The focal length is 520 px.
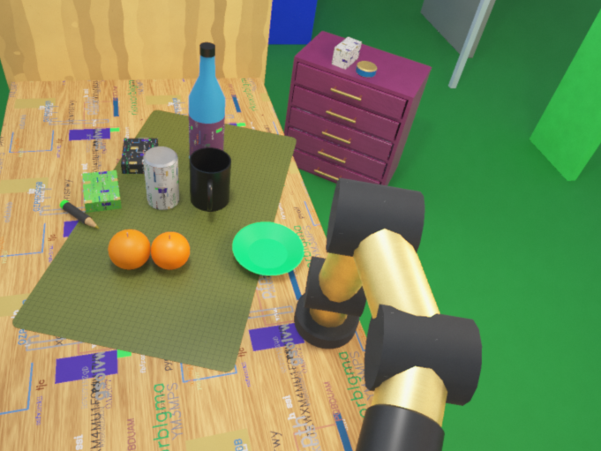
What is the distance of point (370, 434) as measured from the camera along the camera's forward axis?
1.499ft

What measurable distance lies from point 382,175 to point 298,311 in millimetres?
1600

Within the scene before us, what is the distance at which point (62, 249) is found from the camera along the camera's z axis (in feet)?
3.19

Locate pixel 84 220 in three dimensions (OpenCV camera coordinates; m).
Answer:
(-0.425, -0.010, 1.010)

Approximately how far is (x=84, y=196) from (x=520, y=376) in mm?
1623

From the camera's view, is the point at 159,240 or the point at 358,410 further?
the point at 159,240

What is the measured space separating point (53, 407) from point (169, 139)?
68.4 cm

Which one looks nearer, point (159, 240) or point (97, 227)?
point (159, 240)

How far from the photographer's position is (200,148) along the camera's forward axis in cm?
107.3

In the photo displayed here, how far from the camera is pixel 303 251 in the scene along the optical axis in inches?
40.36

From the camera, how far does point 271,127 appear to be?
1347mm

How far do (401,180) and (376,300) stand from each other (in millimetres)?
2137

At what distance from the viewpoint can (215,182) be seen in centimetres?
104.2

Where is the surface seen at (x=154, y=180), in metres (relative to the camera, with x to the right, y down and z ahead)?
(-0.290, -0.089, 1.019)

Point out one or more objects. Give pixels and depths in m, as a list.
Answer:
- bottle [206,105]: 1.036 m
- box [135,154]: 1.152 m
- marker [77,214]: 1.017 m
- plate [268,248]: 1.041 m

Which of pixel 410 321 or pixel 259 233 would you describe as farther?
pixel 259 233

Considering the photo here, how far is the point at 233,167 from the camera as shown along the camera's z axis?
121.1 centimetres

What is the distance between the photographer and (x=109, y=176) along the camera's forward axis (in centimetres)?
109.2
